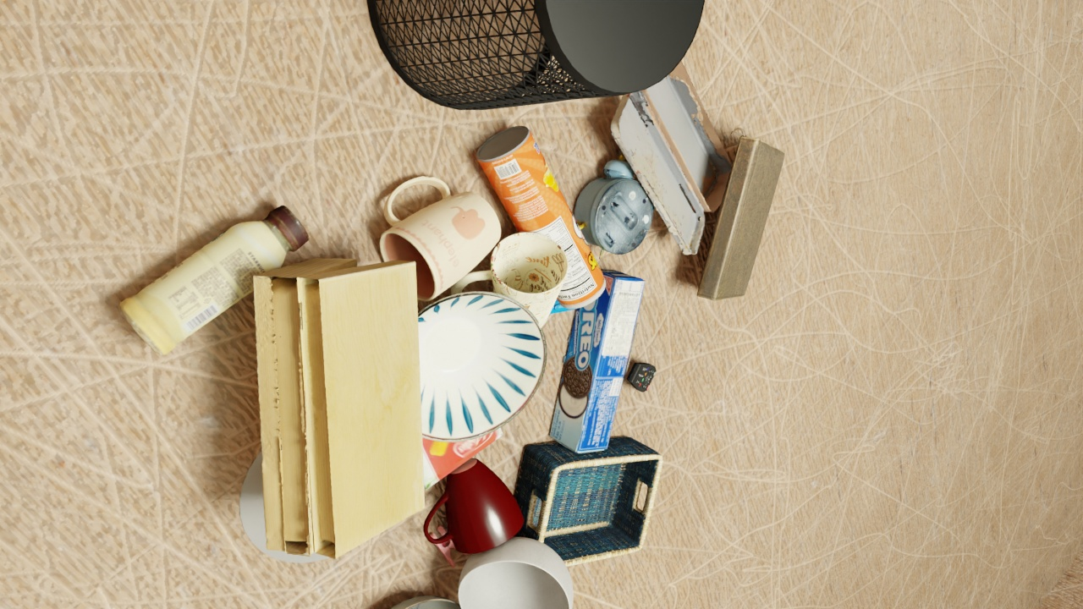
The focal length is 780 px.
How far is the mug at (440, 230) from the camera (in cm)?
78.3
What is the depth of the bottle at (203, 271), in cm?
67.9
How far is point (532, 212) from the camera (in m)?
0.830
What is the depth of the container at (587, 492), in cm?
101.2
